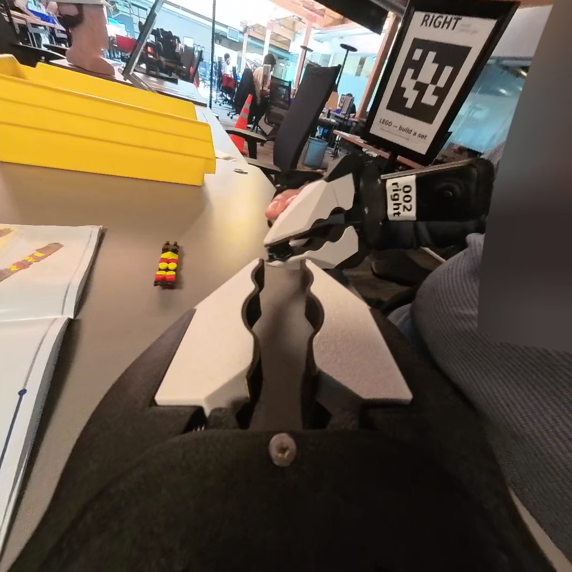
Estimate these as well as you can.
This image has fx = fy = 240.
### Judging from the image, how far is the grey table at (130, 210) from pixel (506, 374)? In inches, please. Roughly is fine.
17

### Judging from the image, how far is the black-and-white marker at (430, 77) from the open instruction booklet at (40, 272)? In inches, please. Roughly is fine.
35

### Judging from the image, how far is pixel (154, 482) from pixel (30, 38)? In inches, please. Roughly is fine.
229

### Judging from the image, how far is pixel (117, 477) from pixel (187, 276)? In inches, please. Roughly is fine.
8

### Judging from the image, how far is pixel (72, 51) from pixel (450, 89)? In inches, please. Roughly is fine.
71

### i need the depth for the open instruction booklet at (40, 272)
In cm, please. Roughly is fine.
20

